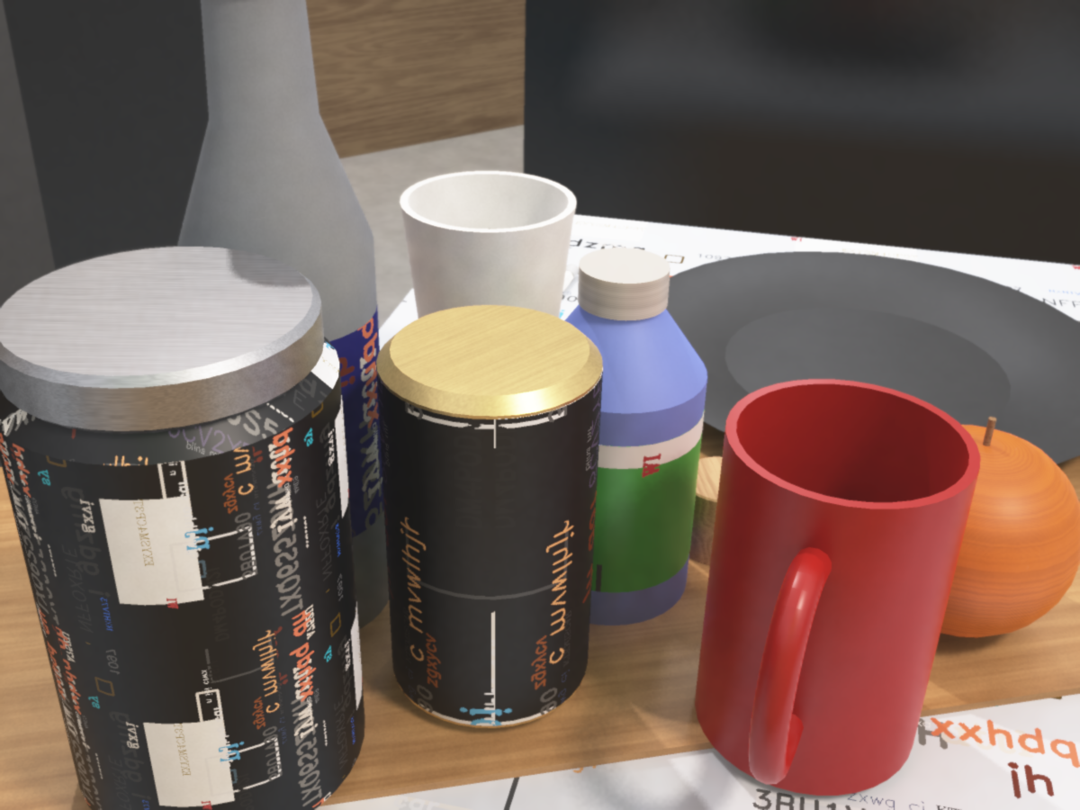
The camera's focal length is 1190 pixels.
The camera sees the spot at (605,431) at a depth of 39 cm.
From the jar at (186,526) to the plate at (885,337) it is 44 cm.
Seen from the camera, the mug at (856,567) lies at a depth of 32 cm.
From the camera's viewpoint, the farther of the can at (490,509) and the plate at (885,337) is the plate.
The range from the camera to the jar at (186,526) is 28 cm.
The segment joining the spot at (571,109) and the mug at (856,567) has a length of 68 cm.
distance from the can at (490,509) to the spot at (373,611) is roughly 11 cm
